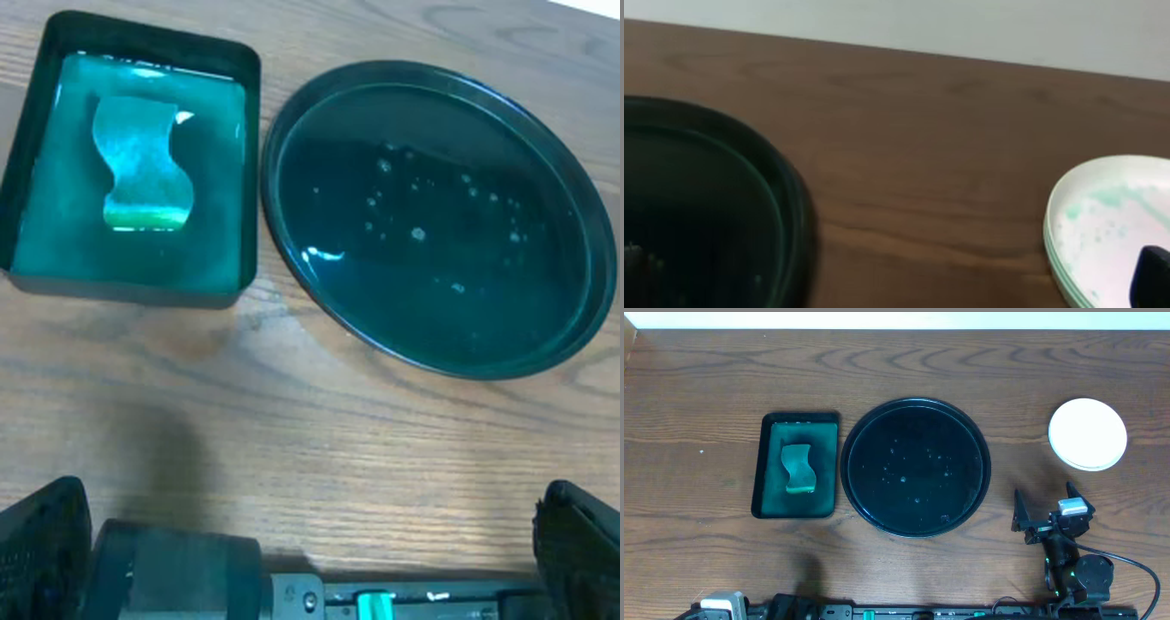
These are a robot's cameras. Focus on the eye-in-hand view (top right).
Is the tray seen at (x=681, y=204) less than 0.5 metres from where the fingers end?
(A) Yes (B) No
(A)
